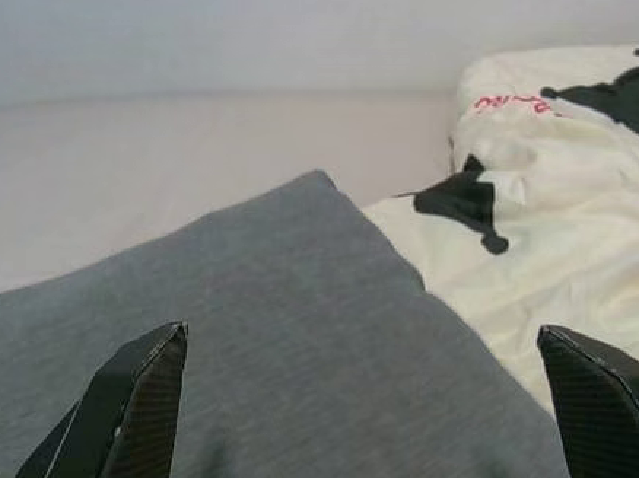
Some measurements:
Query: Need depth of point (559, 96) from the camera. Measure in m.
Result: 0.675 m.
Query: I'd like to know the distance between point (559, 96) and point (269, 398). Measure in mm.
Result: 596 mm.
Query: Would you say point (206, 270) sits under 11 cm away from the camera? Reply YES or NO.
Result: NO.
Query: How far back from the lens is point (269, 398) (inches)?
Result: 7.9 in.
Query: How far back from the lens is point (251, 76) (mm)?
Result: 870 mm.
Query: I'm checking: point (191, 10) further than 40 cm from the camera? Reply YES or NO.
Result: YES.
